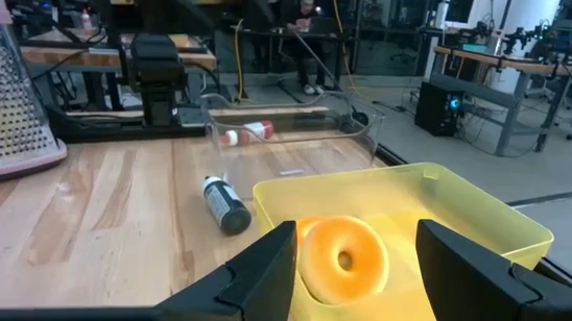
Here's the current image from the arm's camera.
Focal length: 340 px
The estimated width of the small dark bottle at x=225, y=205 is 0.035 m.
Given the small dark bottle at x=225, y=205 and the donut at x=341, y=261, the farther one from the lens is the small dark bottle.
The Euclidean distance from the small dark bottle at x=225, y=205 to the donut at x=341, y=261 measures 0.156 m.
